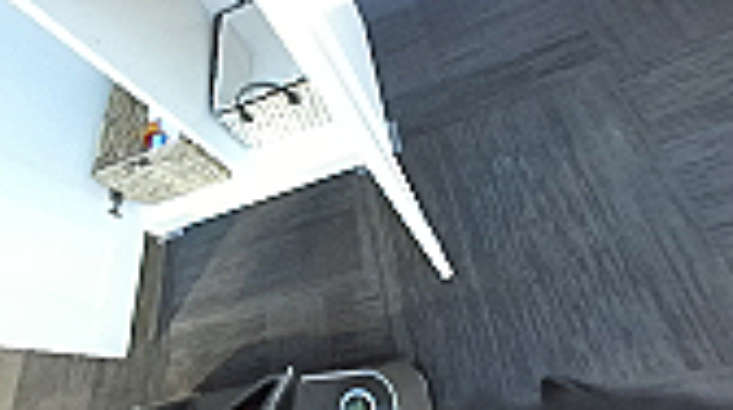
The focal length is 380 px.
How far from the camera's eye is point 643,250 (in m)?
0.739

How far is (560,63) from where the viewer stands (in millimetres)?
954

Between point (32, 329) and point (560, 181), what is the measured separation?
3.927ft

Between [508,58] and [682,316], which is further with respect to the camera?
[508,58]

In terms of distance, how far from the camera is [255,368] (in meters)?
0.940

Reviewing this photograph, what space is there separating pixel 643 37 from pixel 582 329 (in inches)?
27.93

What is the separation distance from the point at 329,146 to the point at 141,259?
2.426ft

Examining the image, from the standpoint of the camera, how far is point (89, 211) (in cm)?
100.9

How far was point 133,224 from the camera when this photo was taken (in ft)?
3.724

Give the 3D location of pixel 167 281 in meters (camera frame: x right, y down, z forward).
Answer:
(-0.573, 0.222, 1.157)

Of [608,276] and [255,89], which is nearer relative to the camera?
[608,276]

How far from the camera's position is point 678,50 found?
0.858 metres

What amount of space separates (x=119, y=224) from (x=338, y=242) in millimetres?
640

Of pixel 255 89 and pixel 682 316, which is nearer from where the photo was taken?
pixel 682 316

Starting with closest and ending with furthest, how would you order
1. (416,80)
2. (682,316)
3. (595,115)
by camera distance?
(682,316) < (595,115) < (416,80)

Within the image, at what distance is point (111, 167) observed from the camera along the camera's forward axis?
102.2cm

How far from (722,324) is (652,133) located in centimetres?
39.7

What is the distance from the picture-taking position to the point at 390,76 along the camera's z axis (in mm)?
1145

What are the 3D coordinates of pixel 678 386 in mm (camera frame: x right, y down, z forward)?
(548, 302, 642)

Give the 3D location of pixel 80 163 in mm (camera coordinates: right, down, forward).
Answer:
(-740, -121, 1018)

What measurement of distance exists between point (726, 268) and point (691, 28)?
0.561 m

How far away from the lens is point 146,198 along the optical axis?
1.144 metres

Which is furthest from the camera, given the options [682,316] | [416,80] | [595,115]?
[416,80]
